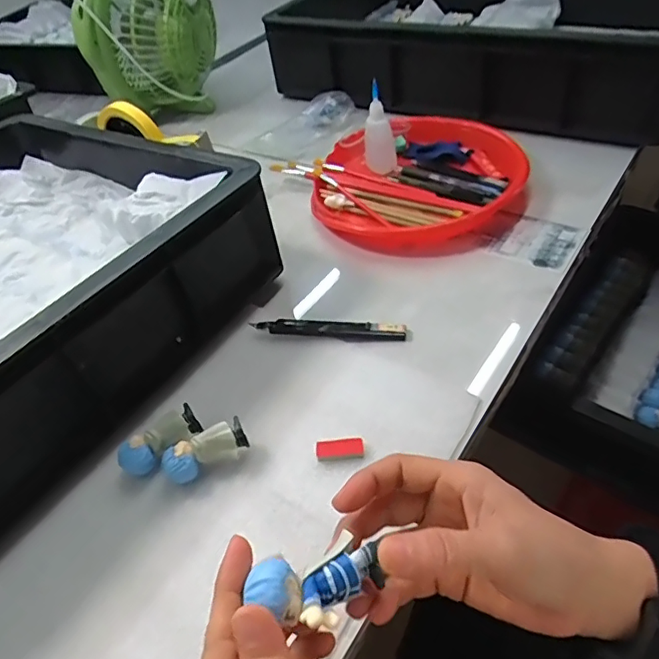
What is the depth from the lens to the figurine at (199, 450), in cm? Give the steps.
Opposite edges: (164, 474), (244, 431)
True size parallel to the image plane ~ 6.5 cm
Apparent size = sqrt((244 - 164)**2 + (474 - 431)**2) = 91 px
Focal length ~ 530 px
Depth = focal length * true size / apparent size = 530 * 6.5 / 91 = 37.9 cm
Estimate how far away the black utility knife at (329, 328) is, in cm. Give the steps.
Opposite edges: (250, 325), (408, 332)
True size parallel to the image plane ~ 14.2 cm
Apparent size = sqrt((408 - 250)**2 + (332 - 325)**2) = 158 px
Depth = focal length * true size / apparent size = 530 * 14.2 / 158 = 47.6 cm
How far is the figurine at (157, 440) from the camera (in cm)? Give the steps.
Opposite edges: (121, 467), (195, 417)
True size parallel to the image plane ~ 6.8 cm
Apparent size = sqrt((195 - 121)**2 + (467 - 417)**2) = 89 px
Depth = focal length * true size / apparent size = 530 * 6.8 / 89 = 40.5 cm
